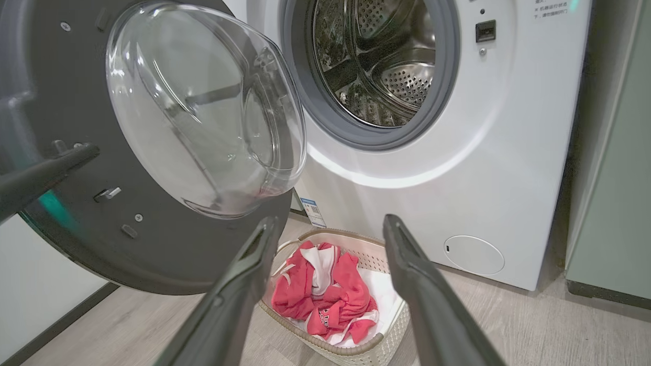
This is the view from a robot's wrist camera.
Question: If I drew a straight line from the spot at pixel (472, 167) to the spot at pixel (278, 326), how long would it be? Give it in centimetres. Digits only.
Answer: 54.4

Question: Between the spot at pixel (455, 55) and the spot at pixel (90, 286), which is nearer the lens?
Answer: spot at pixel (455, 55)

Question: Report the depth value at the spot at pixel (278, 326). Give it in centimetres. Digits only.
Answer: 60.4

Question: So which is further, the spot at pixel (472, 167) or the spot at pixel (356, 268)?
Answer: spot at pixel (356, 268)

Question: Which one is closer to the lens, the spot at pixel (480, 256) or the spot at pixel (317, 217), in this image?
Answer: spot at pixel (480, 256)

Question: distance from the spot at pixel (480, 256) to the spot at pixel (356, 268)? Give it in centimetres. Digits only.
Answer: 24.7

